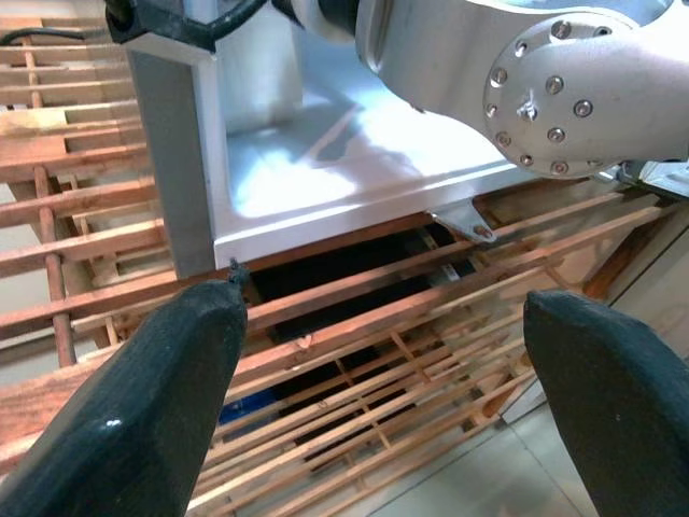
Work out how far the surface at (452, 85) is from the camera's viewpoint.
164mm.
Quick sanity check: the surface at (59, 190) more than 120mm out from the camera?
Yes.
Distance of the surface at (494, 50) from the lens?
148mm.
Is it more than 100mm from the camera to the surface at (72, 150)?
Yes.
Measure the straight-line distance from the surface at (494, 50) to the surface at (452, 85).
20mm.
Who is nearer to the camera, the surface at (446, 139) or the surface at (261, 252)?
The surface at (261, 252).
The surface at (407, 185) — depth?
287mm.
